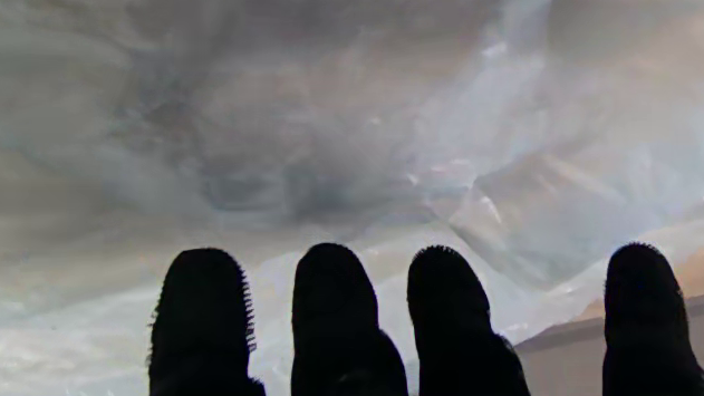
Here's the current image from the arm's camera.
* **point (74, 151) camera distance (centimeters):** 12.6
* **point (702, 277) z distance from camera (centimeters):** 46.8
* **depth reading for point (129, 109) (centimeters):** 11.7
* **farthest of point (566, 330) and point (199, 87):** point (566, 330)
